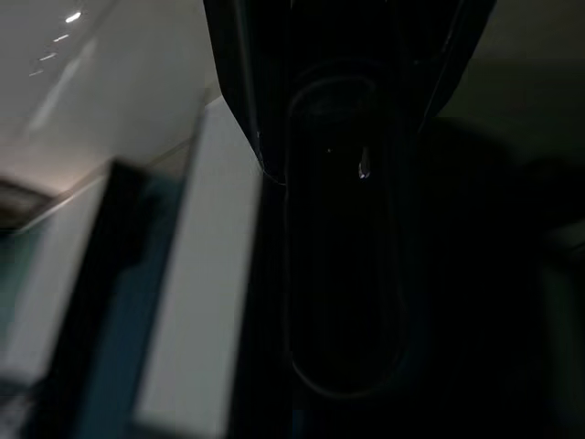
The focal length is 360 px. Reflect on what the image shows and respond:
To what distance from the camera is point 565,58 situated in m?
0.89

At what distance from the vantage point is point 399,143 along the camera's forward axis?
70 millimetres

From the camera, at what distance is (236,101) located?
0.07 metres

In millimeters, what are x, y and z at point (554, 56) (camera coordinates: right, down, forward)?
(651, -424, 890)

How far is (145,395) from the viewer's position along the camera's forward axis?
0.86m

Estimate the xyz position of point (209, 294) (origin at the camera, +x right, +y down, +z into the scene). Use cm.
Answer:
(-19.2, 15.8, 82.8)

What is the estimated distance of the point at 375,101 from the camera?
0.218 feet

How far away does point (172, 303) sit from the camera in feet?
2.91

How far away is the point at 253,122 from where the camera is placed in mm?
71

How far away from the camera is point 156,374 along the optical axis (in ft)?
2.82

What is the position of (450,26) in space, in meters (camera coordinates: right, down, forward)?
(0.027, -0.034, 0.061)

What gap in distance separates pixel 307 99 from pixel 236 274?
29.58 inches

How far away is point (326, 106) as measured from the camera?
6.8 centimetres

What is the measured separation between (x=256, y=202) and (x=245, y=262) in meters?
0.14
